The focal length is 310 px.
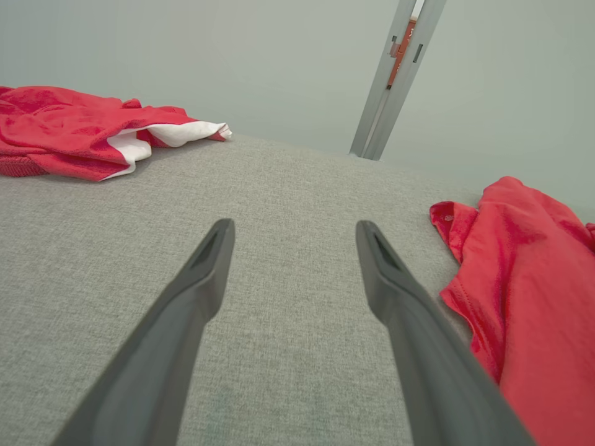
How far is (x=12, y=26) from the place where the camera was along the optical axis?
1.875 feet

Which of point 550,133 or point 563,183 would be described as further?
point 563,183

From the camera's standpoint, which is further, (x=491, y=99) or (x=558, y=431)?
(x=491, y=99)

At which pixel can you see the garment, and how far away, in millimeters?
[559,323], 198 millimeters

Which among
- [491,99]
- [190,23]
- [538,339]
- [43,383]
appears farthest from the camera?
[491,99]

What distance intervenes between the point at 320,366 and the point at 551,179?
887mm

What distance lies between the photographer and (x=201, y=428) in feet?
0.470

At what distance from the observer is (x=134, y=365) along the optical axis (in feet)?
0.192

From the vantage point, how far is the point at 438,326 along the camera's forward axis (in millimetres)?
67

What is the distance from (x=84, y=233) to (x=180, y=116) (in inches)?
7.69

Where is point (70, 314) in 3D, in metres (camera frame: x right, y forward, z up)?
(-0.131, 0.167, -0.053)

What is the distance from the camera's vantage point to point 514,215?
10.98 inches

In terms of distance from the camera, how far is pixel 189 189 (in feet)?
0.888

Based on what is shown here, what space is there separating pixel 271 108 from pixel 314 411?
637 millimetres

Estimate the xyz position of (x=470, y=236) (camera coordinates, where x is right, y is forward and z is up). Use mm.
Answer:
(155, 276, -12)

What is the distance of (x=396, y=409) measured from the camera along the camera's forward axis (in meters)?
0.167

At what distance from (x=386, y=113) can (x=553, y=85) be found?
347 millimetres

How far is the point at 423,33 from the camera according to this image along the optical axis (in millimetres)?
576
